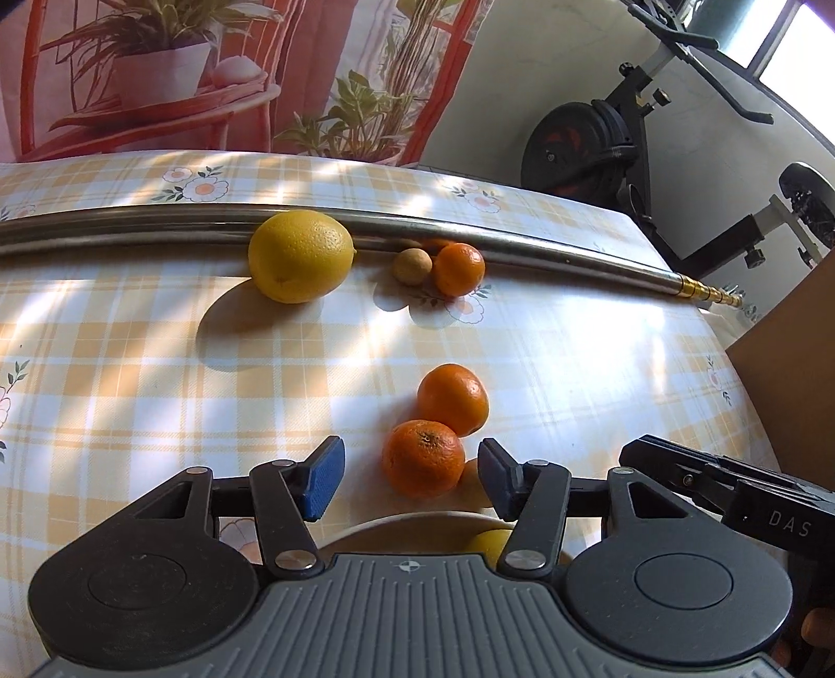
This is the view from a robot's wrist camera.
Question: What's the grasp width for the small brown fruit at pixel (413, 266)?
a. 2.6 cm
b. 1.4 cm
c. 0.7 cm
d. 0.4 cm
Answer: a

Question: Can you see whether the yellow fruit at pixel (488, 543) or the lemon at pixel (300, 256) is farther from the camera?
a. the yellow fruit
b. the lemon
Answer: b

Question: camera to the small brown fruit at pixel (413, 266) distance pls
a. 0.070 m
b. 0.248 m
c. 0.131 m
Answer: b

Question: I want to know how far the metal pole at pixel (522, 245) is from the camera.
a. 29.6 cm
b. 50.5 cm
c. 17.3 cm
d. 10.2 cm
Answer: a

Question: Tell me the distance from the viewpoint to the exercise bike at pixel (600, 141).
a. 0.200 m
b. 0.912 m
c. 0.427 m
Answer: b

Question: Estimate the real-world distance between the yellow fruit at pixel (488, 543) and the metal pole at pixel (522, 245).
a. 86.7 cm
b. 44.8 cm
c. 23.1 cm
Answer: c

